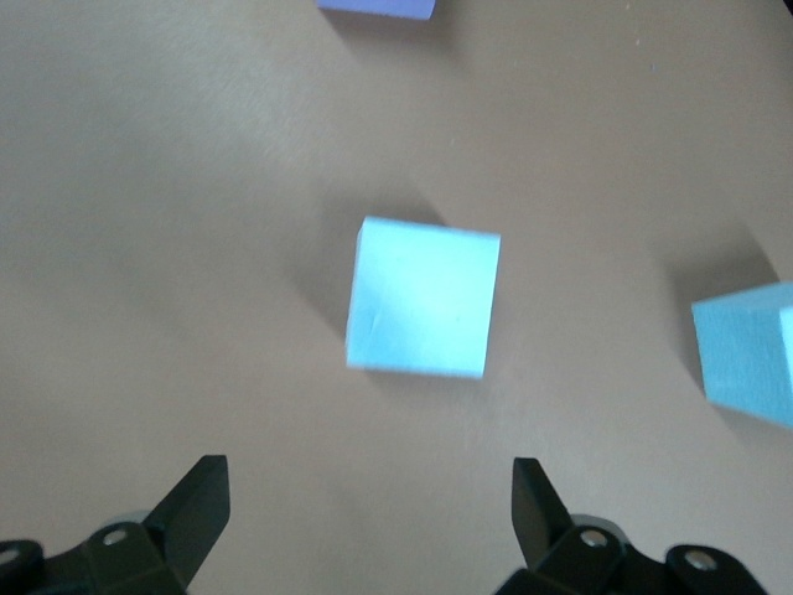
[request] How far should I advance the hand so its fingertips are level with the blue block seen at (424, 295), in centimeters? A rough figure will do.
[reply] Approximately 5 centimetres.
[request] In this wrist-cam shot, is the blue block seen at (424, 295) right of the fingers? Write 1 for yes and 0 for no.
[reply] 1
[request] Does the hand have to go higher or lower in its camera image to point at the blue block seen at (424, 295)?
[reply] Should be up.
